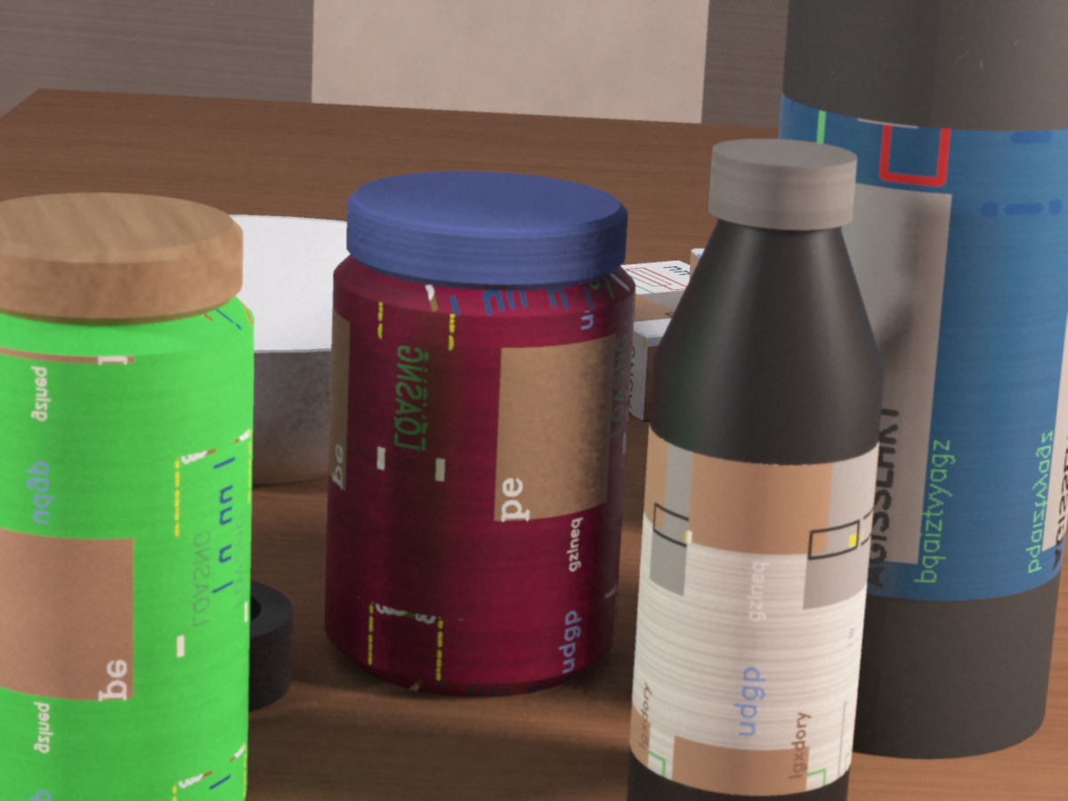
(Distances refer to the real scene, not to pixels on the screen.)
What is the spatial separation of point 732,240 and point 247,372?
0.338ft

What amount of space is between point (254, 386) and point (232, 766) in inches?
7.79

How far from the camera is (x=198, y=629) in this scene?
0.531 metres

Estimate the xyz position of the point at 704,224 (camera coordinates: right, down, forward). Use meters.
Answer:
(0.076, -0.078, 1.163)

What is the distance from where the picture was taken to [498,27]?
7.140 ft

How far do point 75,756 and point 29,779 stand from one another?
12 mm

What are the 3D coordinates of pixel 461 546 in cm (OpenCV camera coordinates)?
(-1.7, 3.5, 62.0)

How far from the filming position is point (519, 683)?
63.3 cm

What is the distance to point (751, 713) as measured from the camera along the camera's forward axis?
0.550 metres

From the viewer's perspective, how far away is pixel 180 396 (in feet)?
1.685

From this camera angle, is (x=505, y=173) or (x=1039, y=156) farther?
(x=505, y=173)

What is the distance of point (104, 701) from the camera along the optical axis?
20.69 inches

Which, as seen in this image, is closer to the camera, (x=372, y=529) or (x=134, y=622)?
(x=134, y=622)

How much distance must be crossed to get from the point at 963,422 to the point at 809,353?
0.240 feet

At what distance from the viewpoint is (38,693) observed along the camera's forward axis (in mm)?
526

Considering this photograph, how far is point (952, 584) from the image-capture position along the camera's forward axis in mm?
602

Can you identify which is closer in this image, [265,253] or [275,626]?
[275,626]
